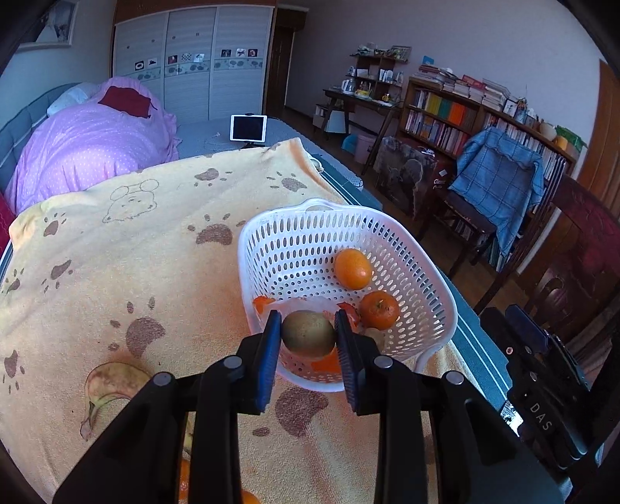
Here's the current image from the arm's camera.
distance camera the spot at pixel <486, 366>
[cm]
20.7 cm

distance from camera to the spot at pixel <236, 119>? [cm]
122.2 cm

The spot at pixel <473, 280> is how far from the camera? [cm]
133.9 cm

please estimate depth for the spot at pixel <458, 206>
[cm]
116.4 cm

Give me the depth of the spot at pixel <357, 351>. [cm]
8.8 cm

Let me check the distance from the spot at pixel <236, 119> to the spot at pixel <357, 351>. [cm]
149.1 cm

